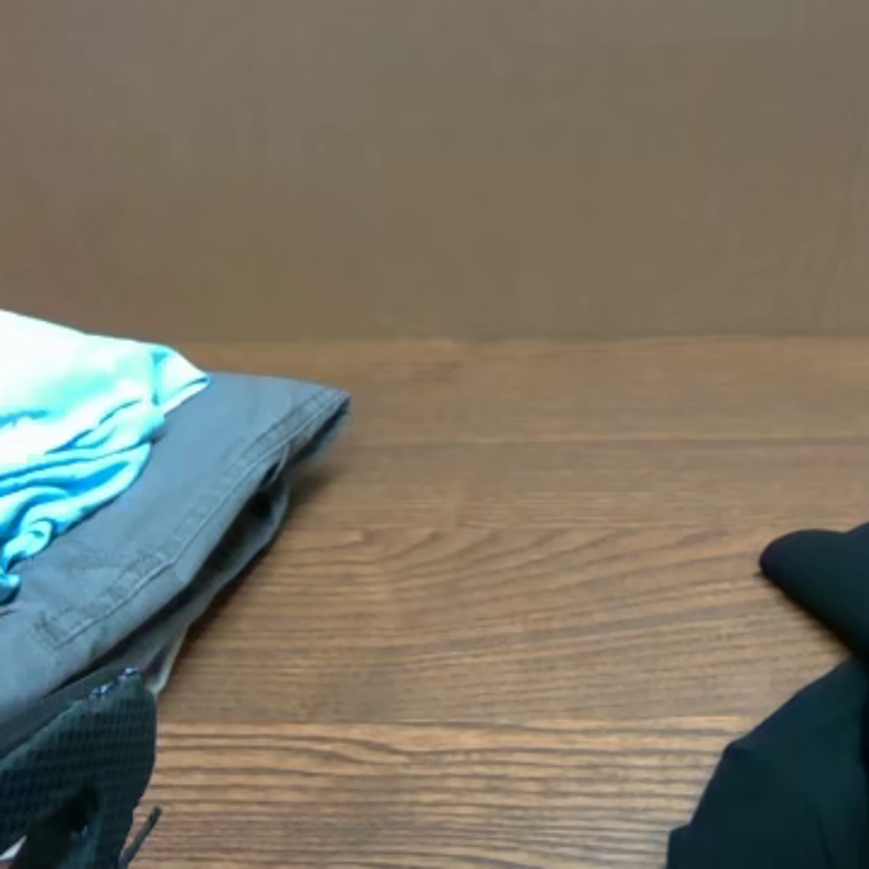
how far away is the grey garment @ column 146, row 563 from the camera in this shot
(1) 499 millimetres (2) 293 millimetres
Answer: 2
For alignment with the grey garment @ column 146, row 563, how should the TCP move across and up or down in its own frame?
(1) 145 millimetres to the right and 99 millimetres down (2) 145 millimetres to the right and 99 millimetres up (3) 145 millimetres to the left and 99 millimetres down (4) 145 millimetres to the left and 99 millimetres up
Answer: 3
